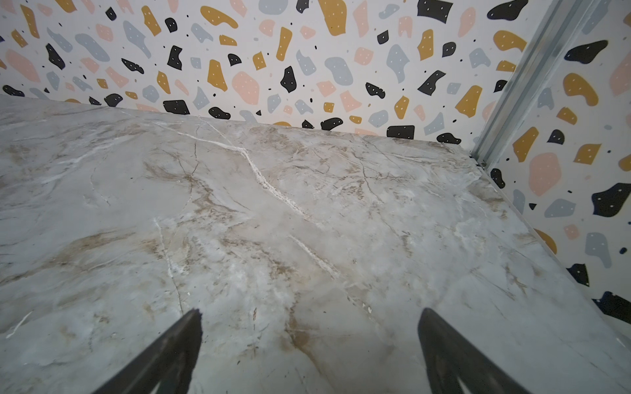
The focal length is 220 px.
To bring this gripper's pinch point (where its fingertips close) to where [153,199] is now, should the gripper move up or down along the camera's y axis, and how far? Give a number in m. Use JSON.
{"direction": "up", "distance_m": 0.044}

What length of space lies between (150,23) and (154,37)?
22 mm

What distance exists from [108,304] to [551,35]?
62.5 centimetres

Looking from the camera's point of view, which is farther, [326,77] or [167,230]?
[326,77]

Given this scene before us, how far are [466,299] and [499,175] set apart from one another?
0.340 m

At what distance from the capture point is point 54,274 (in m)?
0.199

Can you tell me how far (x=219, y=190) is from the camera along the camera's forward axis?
299 mm

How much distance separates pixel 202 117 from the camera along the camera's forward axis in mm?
472

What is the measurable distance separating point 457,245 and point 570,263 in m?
0.188

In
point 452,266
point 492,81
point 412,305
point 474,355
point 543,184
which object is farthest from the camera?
point 492,81

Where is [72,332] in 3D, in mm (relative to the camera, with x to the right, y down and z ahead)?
(-180, 98, 167)

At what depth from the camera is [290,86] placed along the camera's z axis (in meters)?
0.445

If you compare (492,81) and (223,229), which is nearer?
(223,229)

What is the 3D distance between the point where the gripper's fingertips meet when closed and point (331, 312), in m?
0.107

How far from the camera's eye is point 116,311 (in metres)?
0.180

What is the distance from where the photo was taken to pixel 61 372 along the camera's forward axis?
15.0 centimetres

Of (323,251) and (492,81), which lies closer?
(323,251)

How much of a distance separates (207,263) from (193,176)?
0.491 feet

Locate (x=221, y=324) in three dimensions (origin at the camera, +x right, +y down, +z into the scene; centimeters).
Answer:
(-7.2, 9.8, 17.8)

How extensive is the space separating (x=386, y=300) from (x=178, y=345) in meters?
0.173

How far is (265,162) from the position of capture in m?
0.357

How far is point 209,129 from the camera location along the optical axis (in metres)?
0.432

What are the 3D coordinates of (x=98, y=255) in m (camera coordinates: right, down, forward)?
(-0.207, 0.056, 0.216)

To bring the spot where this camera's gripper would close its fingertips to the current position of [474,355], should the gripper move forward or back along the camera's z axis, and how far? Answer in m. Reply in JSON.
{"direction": "back", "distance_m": 0.027}

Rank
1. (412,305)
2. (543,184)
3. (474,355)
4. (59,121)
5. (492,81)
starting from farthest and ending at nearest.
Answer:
(59,121), (492,81), (543,184), (412,305), (474,355)

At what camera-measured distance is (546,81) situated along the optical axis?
0.351 m

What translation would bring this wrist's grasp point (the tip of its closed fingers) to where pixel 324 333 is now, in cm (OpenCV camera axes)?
(1.2, 5.4, 8.3)
